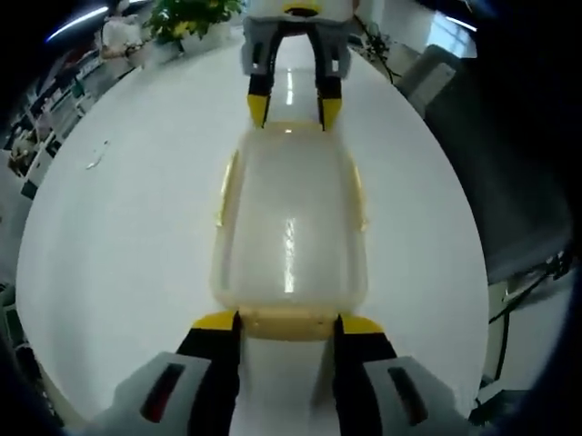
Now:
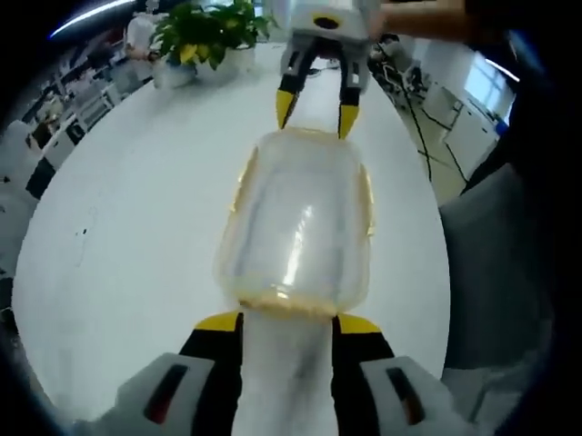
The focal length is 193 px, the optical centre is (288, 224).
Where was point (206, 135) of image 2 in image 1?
[211, 69]
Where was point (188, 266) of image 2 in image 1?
[220, 108]
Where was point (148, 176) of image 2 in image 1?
[168, 94]
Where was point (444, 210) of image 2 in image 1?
[399, 87]
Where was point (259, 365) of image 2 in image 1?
[291, 137]
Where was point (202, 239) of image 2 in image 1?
[228, 97]
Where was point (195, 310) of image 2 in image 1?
[229, 123]
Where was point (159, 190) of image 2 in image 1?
[182, 94]
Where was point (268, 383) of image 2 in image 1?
[303, 148]
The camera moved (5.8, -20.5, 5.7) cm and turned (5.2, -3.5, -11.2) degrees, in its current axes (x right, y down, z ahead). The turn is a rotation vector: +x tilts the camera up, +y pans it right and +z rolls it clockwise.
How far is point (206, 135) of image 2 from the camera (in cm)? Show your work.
Match in image 1: (211, 69)
Lens distortion: too large to triangulate
Estimated depth ≈ 30.4 cm
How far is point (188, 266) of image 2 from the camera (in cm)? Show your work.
Match in image 1: (220, 108)
Lens distortion: too large to triangulate
Estimated depth ≈ 18.8 cm
